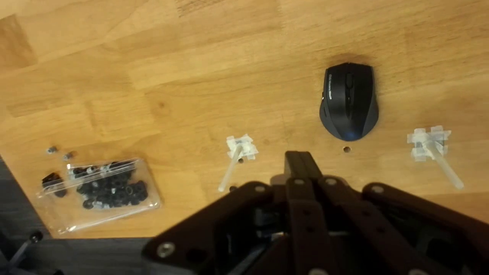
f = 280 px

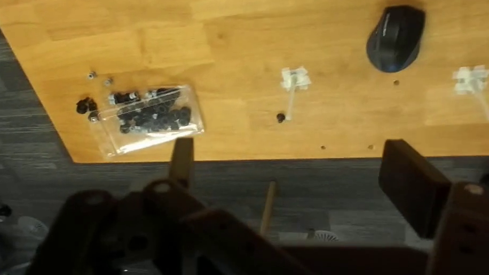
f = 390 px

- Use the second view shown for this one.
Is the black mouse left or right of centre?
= right
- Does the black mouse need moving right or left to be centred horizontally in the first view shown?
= left
